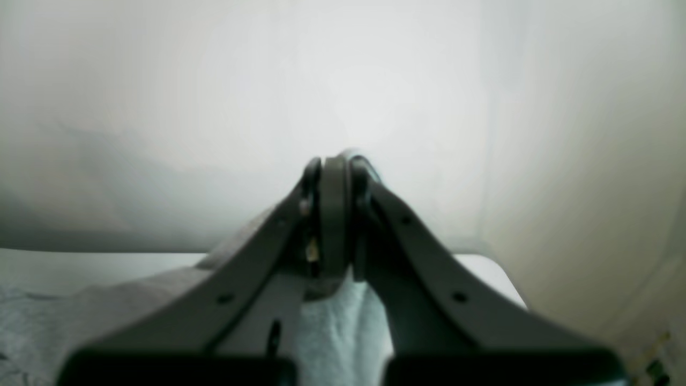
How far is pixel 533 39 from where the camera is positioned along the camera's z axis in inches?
19.61

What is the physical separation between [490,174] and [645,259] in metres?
0.560

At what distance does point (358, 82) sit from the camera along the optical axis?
536 millimetres

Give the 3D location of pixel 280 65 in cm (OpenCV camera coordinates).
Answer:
(-11.4, -22.7, 52.1)

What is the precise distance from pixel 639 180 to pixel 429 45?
0.582m

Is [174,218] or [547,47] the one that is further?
[174,218]

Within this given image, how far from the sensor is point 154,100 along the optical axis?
21.70 inches

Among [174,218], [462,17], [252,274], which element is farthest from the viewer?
[174,218]

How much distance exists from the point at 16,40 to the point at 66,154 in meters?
0.215

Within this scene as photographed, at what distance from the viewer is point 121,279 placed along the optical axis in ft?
1.808

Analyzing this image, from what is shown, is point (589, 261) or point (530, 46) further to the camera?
point (589, 261)

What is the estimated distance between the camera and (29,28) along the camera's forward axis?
485mm

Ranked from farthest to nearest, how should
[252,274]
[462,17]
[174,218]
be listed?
1. [174,218]
2. [462,17]
3. [252,274]

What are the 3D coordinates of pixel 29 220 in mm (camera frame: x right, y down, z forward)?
(-758, 64, 694)

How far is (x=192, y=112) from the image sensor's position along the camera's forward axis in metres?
0.563

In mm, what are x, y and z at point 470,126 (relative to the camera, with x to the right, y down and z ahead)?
(251, -132, 582)

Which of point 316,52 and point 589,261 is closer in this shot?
point 316,52

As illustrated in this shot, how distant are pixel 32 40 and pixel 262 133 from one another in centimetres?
41.1

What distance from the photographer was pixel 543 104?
1.833ft

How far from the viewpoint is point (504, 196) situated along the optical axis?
67.2 cm

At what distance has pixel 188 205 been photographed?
0.678 metres

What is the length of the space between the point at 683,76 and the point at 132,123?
104.5 centimetres

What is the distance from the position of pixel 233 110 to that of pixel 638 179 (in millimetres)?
883
